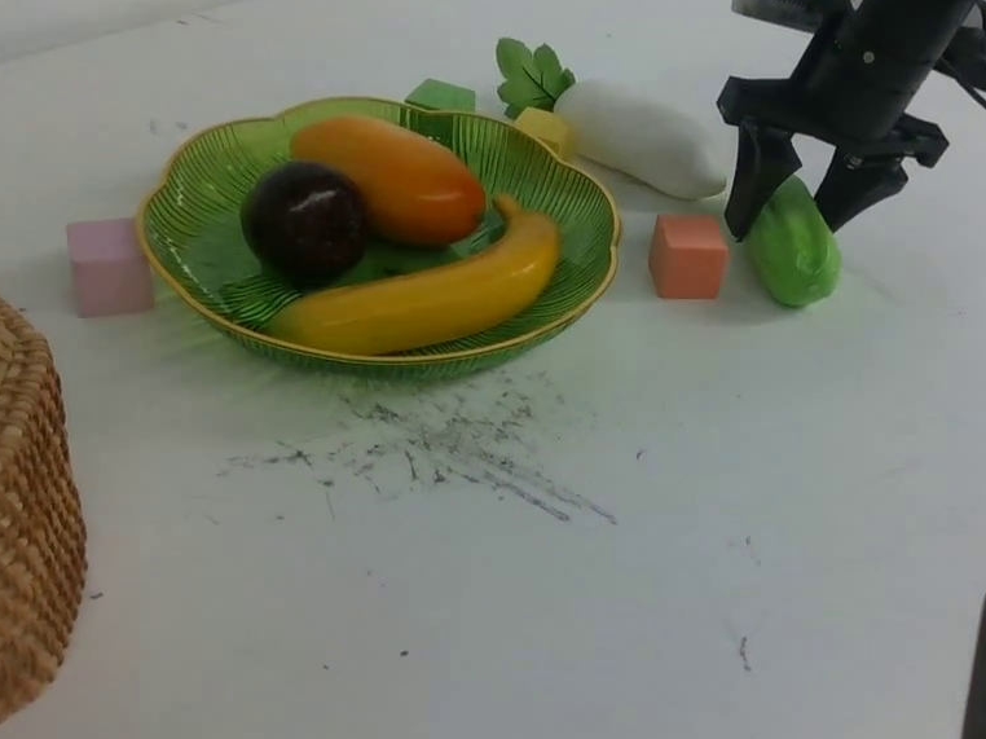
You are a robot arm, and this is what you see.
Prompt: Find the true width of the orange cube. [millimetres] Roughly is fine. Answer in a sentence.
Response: The span of the orange cube from edge to edge is 42 mm.

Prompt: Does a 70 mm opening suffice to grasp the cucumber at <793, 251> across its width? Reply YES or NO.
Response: YES

